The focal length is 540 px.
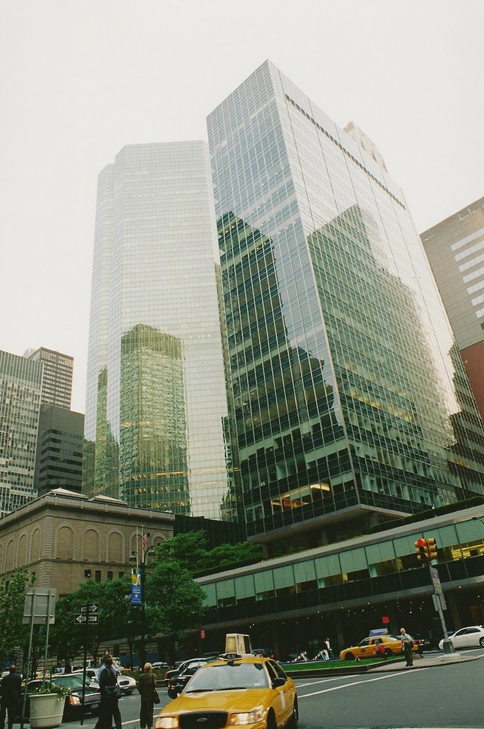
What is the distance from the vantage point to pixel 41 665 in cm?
6919

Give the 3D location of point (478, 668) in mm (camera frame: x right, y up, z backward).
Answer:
(8540, -10955, -19328)

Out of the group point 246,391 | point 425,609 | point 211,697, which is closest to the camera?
point 211,697

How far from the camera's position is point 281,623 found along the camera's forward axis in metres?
58.8

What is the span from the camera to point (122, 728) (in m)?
15.0

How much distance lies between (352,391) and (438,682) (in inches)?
2036

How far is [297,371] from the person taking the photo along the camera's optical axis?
70438 millimetres

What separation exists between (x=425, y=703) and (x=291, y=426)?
5627 cm

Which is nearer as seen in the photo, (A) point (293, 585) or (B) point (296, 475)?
(A) point (293, 585)

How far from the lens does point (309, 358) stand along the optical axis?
228ft

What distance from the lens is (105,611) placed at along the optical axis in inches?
2211

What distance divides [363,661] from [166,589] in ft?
80.1

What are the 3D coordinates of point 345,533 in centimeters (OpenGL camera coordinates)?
(1192, -1946, -6166)

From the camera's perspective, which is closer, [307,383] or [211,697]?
[211,697]

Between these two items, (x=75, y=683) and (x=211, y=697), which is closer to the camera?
(x=211, y=697)

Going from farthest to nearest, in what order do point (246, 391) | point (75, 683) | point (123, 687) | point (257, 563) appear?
point (246, 391) → point (257, 563) → point (123, 687) → point (75, 683)

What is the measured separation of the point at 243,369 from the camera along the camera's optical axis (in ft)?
262

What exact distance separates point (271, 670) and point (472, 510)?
128ft

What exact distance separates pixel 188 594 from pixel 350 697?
125 ft

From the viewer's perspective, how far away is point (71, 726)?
1808cm

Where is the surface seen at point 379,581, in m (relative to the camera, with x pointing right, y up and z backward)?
(12.56, -19.76, -48.84)

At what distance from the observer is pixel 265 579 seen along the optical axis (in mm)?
58750

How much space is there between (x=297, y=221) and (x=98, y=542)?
180 feet
